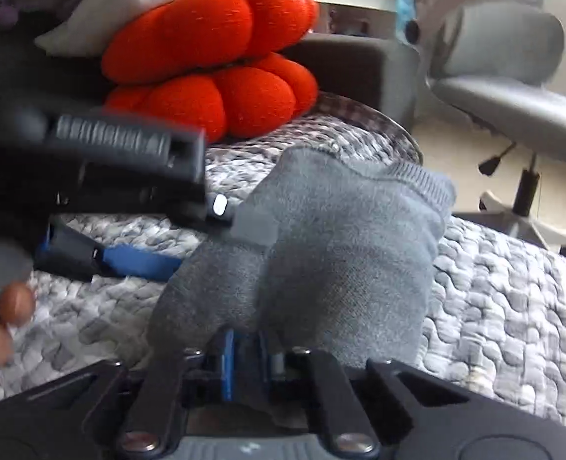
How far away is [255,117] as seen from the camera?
496 mm

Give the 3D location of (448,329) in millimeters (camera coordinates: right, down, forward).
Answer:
(102, 59, 202)

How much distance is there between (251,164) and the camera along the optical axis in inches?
16.17

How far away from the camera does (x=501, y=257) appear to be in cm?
26.0

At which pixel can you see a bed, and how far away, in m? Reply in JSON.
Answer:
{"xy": [518, 315], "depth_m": 0.204}

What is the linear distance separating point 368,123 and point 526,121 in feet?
0.94

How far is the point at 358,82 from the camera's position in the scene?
61.1 cm

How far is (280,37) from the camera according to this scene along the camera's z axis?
501 millimetres

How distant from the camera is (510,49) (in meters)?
0.71

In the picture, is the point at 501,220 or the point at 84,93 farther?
the point at 501,220

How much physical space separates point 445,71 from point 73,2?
0.76 metres

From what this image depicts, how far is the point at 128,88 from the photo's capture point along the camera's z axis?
0.53 m

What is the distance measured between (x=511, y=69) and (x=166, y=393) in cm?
104.4

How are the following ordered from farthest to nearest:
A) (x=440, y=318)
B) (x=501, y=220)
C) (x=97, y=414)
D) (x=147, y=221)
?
(x=501, y=220) > (x=147, y=221) > (x=440, y=318) > (x=97, y=414)

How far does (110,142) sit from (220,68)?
482 millimetres

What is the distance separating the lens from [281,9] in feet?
1.51

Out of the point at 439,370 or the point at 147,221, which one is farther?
the point at 147,221

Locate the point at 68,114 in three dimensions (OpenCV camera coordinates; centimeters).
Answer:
(-6.6, -3.7, 9.7)
